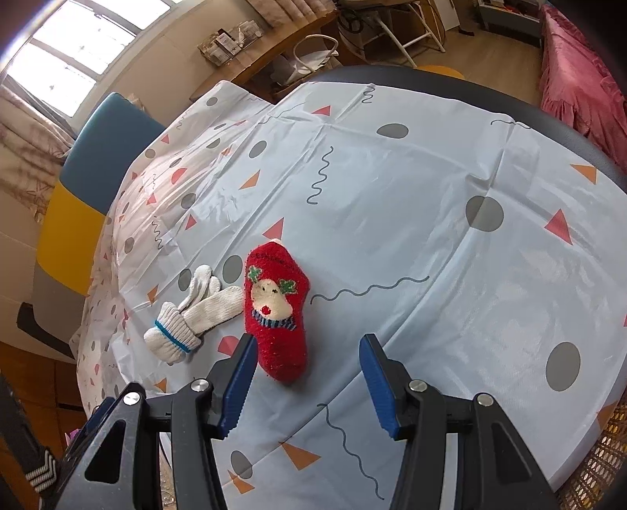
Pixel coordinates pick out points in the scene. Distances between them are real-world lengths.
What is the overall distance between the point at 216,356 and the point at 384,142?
26.7 cm

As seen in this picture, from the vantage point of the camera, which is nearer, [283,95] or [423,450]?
[423,450]

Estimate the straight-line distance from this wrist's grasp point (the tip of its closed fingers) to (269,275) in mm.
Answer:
60

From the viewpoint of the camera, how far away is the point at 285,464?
0.490 feet

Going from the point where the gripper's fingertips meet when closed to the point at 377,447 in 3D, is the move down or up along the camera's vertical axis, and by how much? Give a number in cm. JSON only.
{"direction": "down", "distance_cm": 7.7}

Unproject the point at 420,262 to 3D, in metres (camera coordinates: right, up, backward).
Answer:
(0.076, 0.008, -0.151)

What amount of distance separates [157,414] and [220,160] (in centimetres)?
38.5

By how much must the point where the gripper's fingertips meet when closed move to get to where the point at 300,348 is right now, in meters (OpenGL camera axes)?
(-0.007, -0.017, -0.038)

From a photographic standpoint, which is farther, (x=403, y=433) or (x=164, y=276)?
(x=164, y=276)

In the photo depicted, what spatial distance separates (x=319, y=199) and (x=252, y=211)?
0.275 feet

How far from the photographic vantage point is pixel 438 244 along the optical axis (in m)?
0.15

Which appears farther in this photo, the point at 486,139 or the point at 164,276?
the point at 164,276

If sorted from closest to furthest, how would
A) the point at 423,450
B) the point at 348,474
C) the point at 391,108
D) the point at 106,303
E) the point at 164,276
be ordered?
1. the point at 423,450
2. the point at 348,474
3. the point at 391,108
4. the point at 164,276
5. the point at 106,303

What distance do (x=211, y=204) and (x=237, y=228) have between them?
0.270 ft

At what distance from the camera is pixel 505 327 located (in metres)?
0.11

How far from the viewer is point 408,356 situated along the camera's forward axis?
0.449 feet

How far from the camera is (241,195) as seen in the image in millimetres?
279

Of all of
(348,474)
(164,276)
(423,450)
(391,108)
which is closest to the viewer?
(423,450)

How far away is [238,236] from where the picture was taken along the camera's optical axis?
0.837 feet

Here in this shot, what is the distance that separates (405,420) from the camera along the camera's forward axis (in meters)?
0.06

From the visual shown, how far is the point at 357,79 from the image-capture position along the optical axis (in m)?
0.25

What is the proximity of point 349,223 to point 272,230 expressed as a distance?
8.0 cm

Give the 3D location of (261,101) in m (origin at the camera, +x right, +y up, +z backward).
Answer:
(-0.110, 0.408, -0.457)

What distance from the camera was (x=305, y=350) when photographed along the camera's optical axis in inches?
6.69

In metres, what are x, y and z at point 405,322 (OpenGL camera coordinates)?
(0.063, -0.031, -0.145)

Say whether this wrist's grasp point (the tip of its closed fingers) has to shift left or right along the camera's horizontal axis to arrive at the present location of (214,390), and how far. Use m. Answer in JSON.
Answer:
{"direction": "left", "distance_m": 0.035}

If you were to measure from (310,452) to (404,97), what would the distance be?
1.153ft
